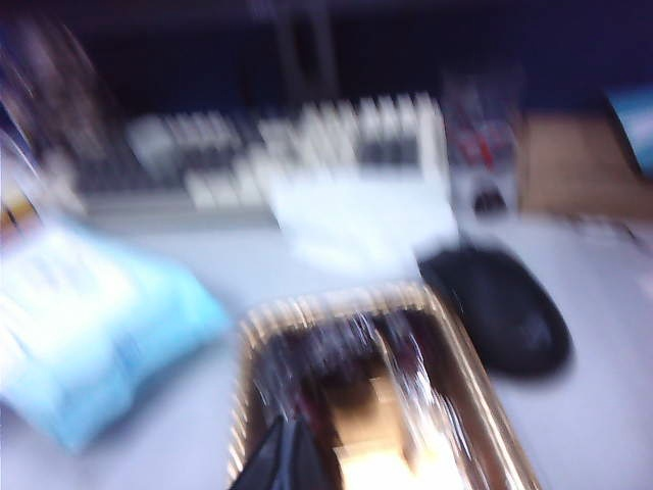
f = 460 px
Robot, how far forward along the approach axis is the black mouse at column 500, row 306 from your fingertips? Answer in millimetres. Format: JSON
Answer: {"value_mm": 153}
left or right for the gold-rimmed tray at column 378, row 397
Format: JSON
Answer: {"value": "right"}
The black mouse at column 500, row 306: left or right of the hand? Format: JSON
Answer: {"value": "right"}
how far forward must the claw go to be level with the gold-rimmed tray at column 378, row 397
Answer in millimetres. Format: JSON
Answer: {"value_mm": 120}
